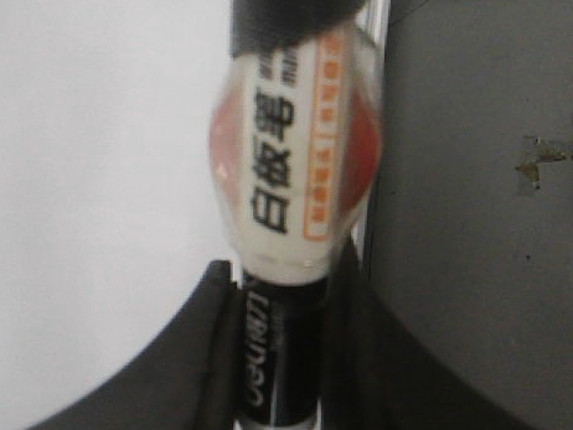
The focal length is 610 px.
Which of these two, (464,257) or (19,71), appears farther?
(464,257)

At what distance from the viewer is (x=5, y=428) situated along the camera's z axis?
285mm

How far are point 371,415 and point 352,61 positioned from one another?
45 millimetres

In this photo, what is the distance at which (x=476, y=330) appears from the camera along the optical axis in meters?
0.963

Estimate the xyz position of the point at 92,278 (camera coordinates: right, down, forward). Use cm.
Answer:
(-9.4, 3.0, 29.8)

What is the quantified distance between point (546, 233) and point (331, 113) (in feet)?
3.120

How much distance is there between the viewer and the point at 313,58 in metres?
0.076

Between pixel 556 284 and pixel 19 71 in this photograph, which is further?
pixel 556 284

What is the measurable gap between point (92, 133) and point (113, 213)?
0.041 meters

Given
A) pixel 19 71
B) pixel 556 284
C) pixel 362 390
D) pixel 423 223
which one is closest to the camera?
pixel 362 390

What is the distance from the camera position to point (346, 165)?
8.9 cm

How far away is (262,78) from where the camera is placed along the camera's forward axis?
0.080m

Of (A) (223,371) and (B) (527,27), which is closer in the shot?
(A) (223,371)

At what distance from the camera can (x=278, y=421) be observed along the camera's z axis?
100 mm

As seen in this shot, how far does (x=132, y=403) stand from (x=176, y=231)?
0.818 ft

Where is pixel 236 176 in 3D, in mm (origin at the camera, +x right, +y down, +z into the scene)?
(-7, -6, 89)

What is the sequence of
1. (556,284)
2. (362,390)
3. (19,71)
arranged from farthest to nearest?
(556,284) → (19,71) → (362,390)

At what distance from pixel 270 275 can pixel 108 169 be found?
0.227 meters

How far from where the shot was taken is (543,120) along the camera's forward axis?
0.969 m

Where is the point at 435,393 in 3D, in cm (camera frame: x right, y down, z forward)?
(1.8, 2.2, 7.7)

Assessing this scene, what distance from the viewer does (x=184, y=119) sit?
1.038 feet

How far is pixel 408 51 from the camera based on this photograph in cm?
106.9

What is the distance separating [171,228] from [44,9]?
122 millimetres
